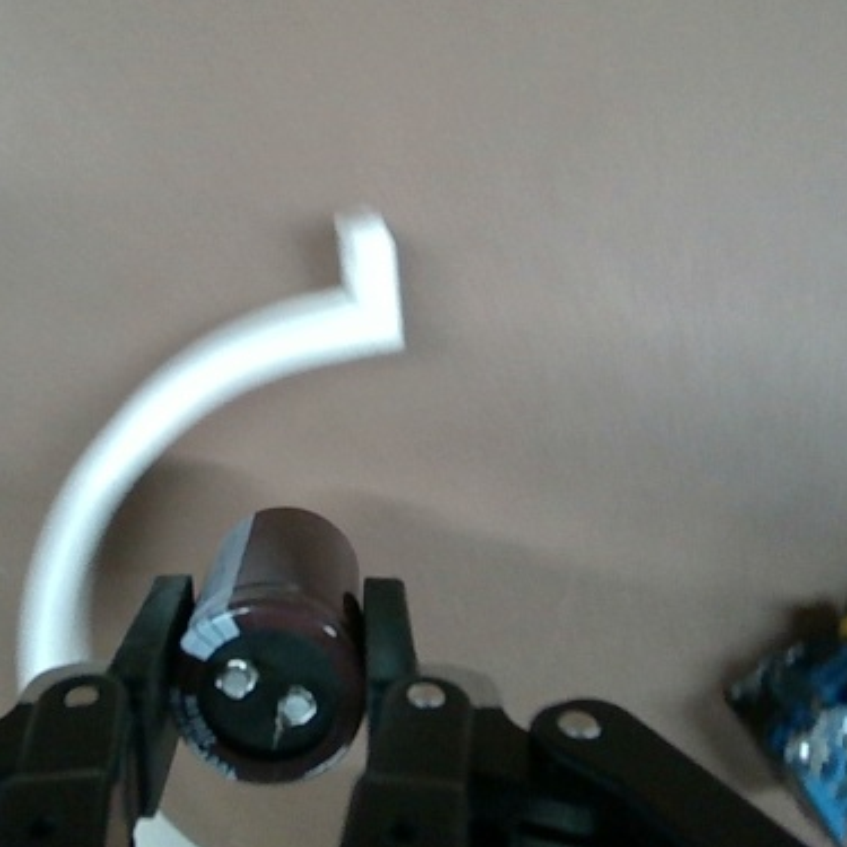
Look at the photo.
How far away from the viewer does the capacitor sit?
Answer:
13 centimeters
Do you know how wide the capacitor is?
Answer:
3 centimeters
